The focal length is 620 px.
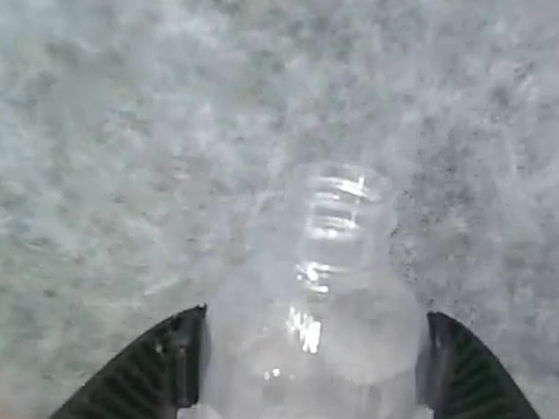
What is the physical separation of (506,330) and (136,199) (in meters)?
0.093

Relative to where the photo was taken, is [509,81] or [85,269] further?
[85,269]

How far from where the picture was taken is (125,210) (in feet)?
0.484

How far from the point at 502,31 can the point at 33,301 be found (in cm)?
12.7

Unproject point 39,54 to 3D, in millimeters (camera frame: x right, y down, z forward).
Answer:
(-50, -32, 135)

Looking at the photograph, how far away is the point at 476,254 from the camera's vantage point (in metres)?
0.141

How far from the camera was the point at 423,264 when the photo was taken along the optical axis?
5.60 inches

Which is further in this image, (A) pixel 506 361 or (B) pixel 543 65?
(A) pixel 506 361

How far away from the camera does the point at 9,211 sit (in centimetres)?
15.2

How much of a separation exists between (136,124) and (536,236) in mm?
92

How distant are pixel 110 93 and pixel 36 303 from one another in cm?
6.1

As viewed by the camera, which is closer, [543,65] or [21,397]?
[543,65]

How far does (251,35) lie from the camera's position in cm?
12.7

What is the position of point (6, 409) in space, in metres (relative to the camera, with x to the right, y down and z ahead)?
(-0.077, 0.057, 0.178)

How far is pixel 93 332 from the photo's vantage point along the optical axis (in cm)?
16.3

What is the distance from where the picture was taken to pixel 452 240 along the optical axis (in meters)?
0.141

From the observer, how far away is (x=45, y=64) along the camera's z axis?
5.33 inches
